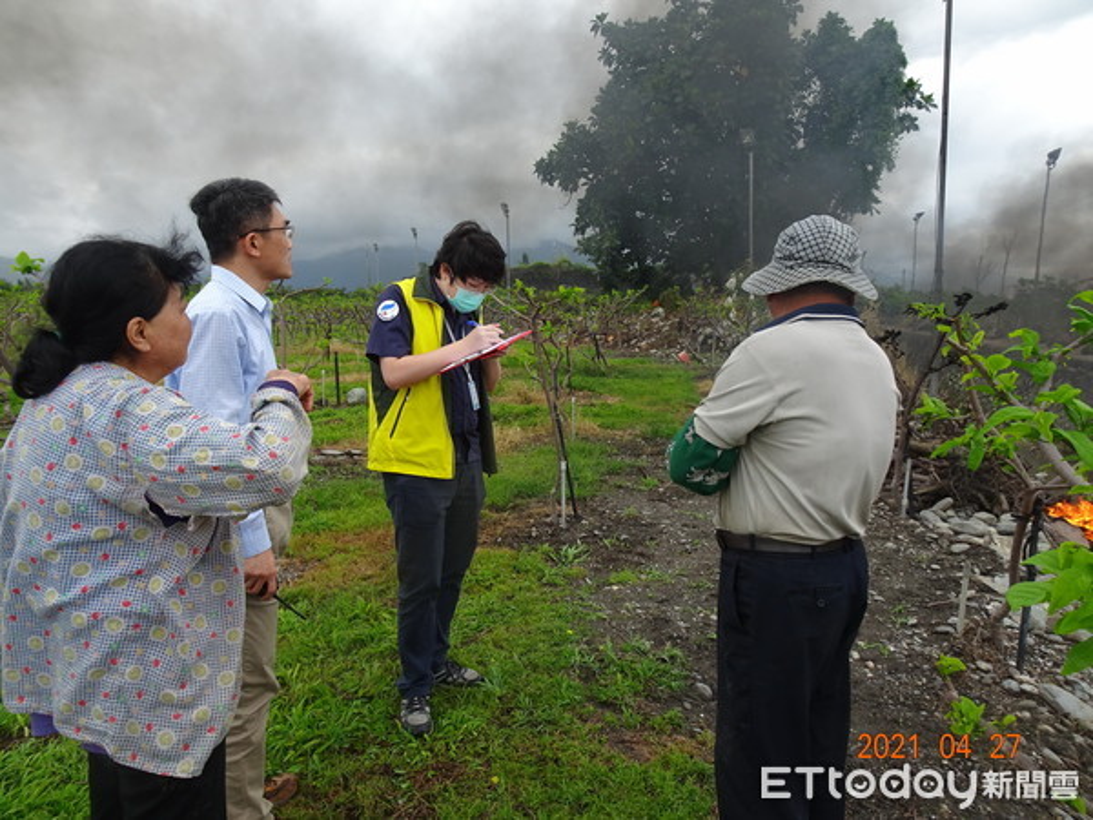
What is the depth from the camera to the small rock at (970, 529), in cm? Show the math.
Opposite edges: (949, 522), (992, 530)
Real size across the line of sight: about 34.2 cm
Apparent size = sqrt((992 - 949)^2 + (530 - 522)^2) = 44 px
Focal length: about 670 px
Depth = focal length * real size / apparent size = 670 * 34.2 / 44 = 520.8 cm
